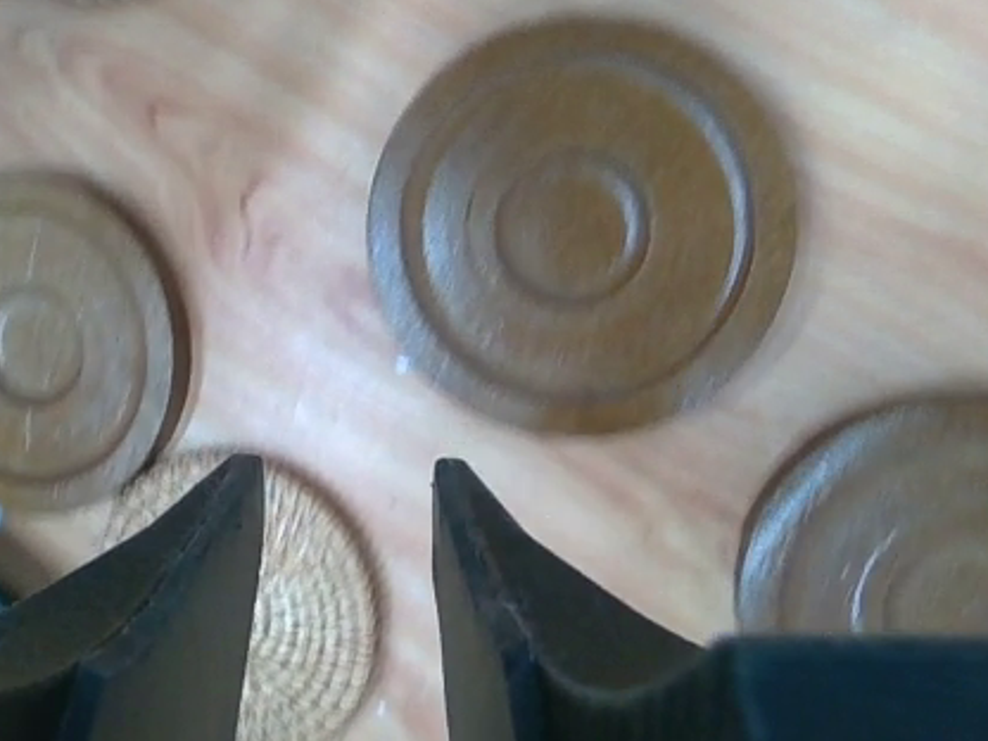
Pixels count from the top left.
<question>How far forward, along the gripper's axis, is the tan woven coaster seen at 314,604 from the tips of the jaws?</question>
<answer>4.5 cm</answer>
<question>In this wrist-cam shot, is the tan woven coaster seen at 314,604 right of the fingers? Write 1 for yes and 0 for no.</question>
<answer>0</answer>
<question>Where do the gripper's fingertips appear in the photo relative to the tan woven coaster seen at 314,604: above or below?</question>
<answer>above</answer>
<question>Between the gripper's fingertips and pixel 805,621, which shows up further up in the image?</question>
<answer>the gripper's fingertips</answer>
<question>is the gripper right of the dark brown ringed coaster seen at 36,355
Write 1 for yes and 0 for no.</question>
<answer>1</answer>
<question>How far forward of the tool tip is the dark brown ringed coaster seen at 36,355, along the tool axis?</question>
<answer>11.7 cm</answer>
